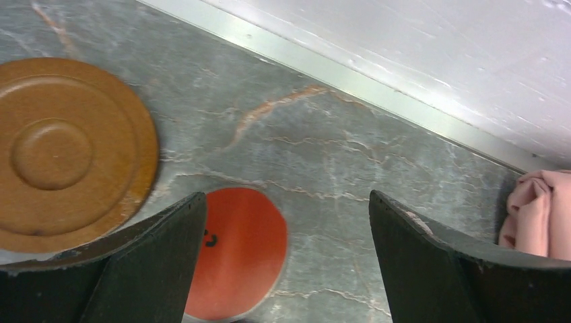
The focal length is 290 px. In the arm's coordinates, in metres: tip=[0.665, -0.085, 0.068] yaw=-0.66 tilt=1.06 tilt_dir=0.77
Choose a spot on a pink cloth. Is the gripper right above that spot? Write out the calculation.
Pink cloth: at (536, 228)
Where the gripper would land: (270, 201)
Error right in the picture: about 0.181 m
Error up in the picture: about -0.021 m
Picture right, in the arm's axes = (cos(yaw), sin(yaw)) = (cos(-0.66), sin(-0.66)) = (0.790, -0.613)
Picture up, in the arm's axes = (-sin(yaw), cos(yaw)) = (0.613, 0.790)
Move = error right * picture right + error up * picture up = 0.181 * (0.790, -0.613) + (-0.021) * (0.613, 0.790) = (0.130, -0.128) m
New position = tip + move = (0.665, -0.085) + (0.130, -0.128) = (0.795, -0.213) m
Distance to move = sqrt(0.130^2 + (-0.128)^2) = 0.182 m
Lined up (within 0.02 m)? 0.182 >= 0.02, so no
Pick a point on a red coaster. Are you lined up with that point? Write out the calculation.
Red coaster: at (244, 242)
Where the gripper would land: (270, 201)
Error right in the picture: about -0.016 m
Error up in the picture: about -0.026 m
Picture right, in the arm's axes = (cos(yaw), sin(yaw)) = (cos(-0.66), sin(-0.66)) = (0.790, -0.613)
Picture up, in the arm's axes = (-sin(yaw), cos(yaw)) = (0.613, 0.790)
Move = error right * picture right + error up * picture up = -0.016 * (0.790, -0.613) + (-0.026) * (0.613, 0.790) = (-0.029, -0.011) m
New position = tip + move = (0.665, -0.085) + (-0.029, -0.011) = (0.636, -0.096) m
Distance to move = sqrt((-0.029)^2 + (-0.011)^2) = 0.031 m
Lined up (within 0.02 m)? 0.031 >= 0.02, so no
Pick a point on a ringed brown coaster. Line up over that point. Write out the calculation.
Ringed brown coaster: at (80, 146)
Where the gripper would land: (270, 201)
Error right in the picture: about -0.112 m
Error up in the picture: about 0.032 m
Picture right, in the arm's axes = (cos(yaw), sin(yaw)) = (cos(-0.66), sin(-0.66)) = (0.790, -0.613)
Picture up, in the arm's axes = (-sin(yaw), cos(yaw)) = (0.613, 0.790)
Move = error right * picture right + error up * picture up = -0.112 * (0.790, -0.613) + 0.032 * (0.613, 0.790) = (-0.069, 0.094) m
New position = tip + move = (0.665, -0.085) + (-0.069, 0.094) = (0.596, 0.009) m
Distance to move = sqrt((-0.069)^2 + 0.094^2) = 0.117 m
Lined up before moving (within 0.02 m)? 0.117 >= 0.02, so no
